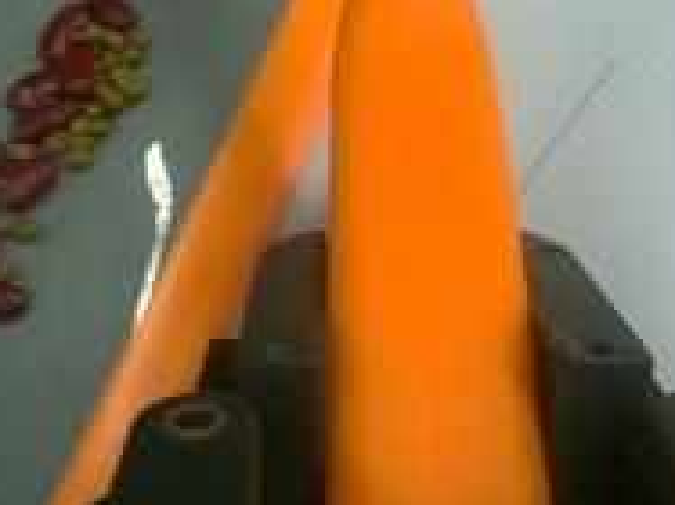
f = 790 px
From where the camera sits, does the handle seen at (434, 268) lie nearer than the orange lip seen at (207, 254)?
yep

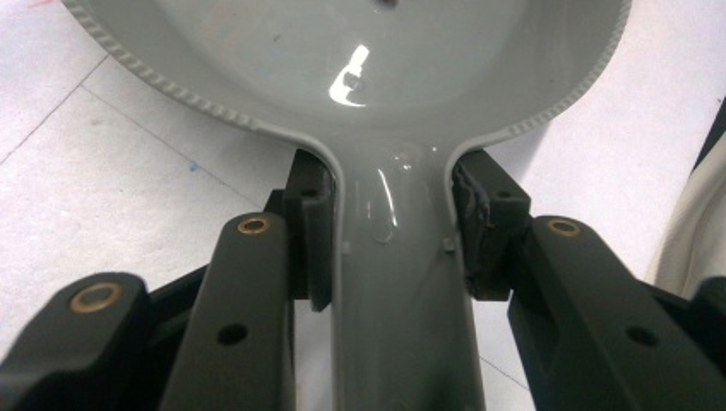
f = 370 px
From where the camera sits, does the point at (142, 350) lie nearer than the pan seen at (377, 69)?
yep

